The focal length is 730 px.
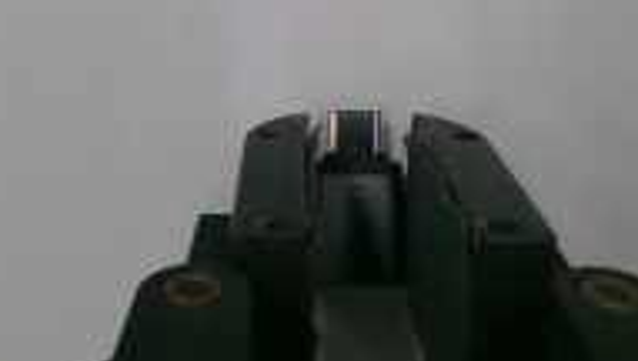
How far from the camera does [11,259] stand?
0.12 m

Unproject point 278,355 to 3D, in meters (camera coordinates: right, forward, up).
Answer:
(-0.004, 0.073, -0.017)

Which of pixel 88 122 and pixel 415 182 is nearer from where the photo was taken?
pixel 415 182

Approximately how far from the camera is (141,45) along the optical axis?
0.12 meters

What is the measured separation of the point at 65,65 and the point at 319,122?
45 millimetres

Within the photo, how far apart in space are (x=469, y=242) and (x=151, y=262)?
61 millimetres

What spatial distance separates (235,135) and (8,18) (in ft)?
0.15

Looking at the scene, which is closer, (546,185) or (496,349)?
(496,349)

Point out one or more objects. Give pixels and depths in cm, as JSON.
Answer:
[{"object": "small dark adapter", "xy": [355, 198], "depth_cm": 9.0}]

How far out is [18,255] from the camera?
0.382 feet

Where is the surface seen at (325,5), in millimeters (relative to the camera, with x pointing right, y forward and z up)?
(1, 121, 30)

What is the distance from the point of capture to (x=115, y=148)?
11.8cm

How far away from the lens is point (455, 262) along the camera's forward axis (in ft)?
0.24

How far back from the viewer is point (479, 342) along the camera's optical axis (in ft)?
0.24

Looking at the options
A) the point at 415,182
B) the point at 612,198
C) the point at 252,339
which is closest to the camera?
the point at 252,339

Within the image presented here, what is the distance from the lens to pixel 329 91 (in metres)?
0.12

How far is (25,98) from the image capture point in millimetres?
120

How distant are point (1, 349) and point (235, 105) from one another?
0.175 ft
